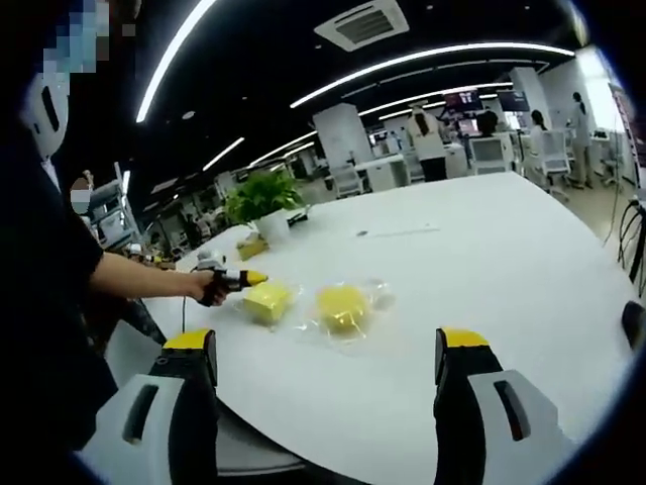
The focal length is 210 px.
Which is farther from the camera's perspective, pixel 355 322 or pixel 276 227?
pixel 276 227

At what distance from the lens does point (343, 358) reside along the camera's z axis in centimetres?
27.0

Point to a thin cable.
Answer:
(398, 233)

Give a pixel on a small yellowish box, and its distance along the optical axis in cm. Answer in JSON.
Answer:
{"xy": [251, 245], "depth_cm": 84.9}

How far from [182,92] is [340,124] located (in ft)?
12.99

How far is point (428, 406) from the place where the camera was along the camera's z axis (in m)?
0.15

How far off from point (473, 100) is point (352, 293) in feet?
11.23

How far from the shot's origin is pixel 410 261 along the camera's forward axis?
1.442 feet

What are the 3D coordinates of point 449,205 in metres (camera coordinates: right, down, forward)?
(0.427, -0.114, 0.635)

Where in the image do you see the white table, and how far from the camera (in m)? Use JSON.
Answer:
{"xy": [486, 263], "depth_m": 0.320}

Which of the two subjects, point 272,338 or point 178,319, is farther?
point 178,319

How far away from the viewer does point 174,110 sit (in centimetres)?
222.0

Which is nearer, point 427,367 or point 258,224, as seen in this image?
point 427,367

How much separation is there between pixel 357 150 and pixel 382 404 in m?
5.60

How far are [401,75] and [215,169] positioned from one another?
528.3 cm

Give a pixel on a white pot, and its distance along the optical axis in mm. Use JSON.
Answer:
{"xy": [274, 232], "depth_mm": 914}

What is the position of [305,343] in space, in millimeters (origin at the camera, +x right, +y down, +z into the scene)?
(-32, 172, 323)

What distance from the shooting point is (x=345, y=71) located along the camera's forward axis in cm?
305.4

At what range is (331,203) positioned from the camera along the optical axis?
1318mm

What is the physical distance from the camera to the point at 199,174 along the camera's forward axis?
4821 millimetres

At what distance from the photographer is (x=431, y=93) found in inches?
174.71
